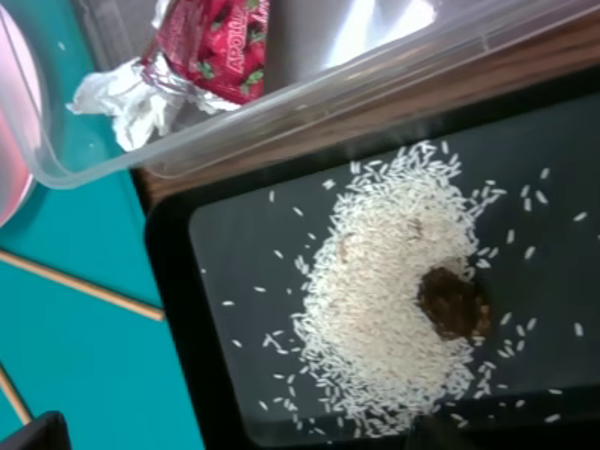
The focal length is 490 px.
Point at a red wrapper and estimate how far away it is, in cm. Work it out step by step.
Location: (211, 40)
Edges: (156, 39), (264, 47)
Apparent span = √((264 - 156)² + (47 - 39)²) = 108 px
True span ≈ 5.2 cm
Depth = focal length · true span / apparent span = 490 · 5.2 / 108 = 23.6 cm
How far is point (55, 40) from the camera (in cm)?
28.6
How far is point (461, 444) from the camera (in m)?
0.08
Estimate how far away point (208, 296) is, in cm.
32.2
